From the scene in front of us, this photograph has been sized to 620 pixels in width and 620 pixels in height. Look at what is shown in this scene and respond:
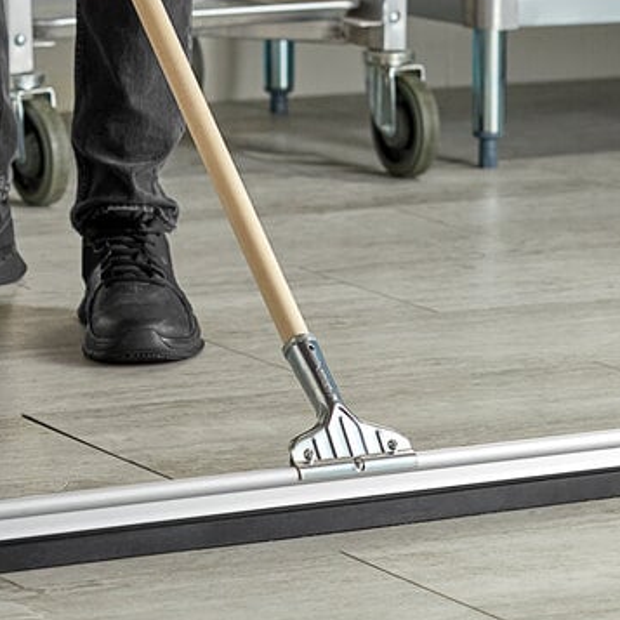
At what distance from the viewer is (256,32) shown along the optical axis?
429 centimetres

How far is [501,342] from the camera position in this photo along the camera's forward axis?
9.72 ft

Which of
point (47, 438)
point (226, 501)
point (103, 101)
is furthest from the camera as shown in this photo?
point (103, 101)

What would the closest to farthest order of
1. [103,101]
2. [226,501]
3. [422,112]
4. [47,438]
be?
[226,501], [47,438], [103,101], [422,112]

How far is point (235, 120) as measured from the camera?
490cm

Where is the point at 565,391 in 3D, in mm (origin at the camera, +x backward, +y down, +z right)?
(-2706, 60, 187)

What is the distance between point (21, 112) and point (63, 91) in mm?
1056

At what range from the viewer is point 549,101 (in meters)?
5.24

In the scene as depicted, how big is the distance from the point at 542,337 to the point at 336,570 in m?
0.95

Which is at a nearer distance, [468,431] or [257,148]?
[468,431]

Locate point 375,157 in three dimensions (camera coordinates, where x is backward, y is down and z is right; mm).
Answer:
(-4485, -186, 80)

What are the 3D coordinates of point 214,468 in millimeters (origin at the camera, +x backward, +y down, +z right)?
(-2405, 103, -62)

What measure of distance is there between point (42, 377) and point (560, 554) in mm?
779

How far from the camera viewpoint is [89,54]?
9.77 ft

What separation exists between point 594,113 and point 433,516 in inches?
115

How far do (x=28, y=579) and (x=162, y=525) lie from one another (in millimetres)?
81

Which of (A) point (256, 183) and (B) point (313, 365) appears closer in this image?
(B) point (313, 365)

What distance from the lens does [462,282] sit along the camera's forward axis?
3347 millimetres

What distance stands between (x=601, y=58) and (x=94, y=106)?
2.67 metres

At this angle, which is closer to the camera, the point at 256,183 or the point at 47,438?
the point at 47,438

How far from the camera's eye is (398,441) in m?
2.12

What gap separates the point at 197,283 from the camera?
3359 millimetres

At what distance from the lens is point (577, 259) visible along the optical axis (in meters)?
3.51
